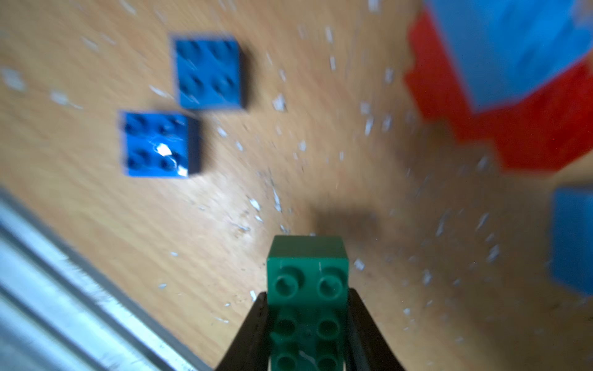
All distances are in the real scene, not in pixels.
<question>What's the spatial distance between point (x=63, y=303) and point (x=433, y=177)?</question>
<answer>10.0 in</answer>
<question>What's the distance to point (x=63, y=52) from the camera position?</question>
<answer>4.7 in</answer>
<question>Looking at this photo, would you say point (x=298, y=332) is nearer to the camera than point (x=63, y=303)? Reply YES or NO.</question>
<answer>YES</answer>
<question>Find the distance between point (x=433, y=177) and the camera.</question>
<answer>5.5 in</answer>
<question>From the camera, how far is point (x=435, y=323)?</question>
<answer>5.9 in</answer>
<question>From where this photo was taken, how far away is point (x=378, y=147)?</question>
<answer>5.3 in</answer>
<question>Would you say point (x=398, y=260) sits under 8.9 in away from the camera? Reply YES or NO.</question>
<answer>YES</answer>
